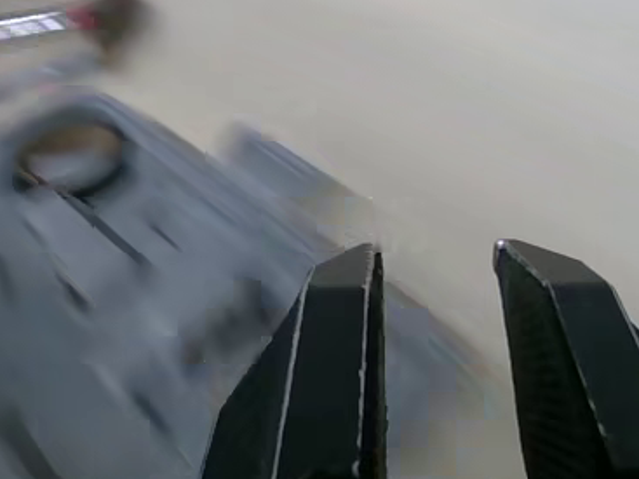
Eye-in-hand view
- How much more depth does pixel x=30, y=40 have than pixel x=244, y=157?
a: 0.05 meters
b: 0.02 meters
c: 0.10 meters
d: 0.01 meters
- c
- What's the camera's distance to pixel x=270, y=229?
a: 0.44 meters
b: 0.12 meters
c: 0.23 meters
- c
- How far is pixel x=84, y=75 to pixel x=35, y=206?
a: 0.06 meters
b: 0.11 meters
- b
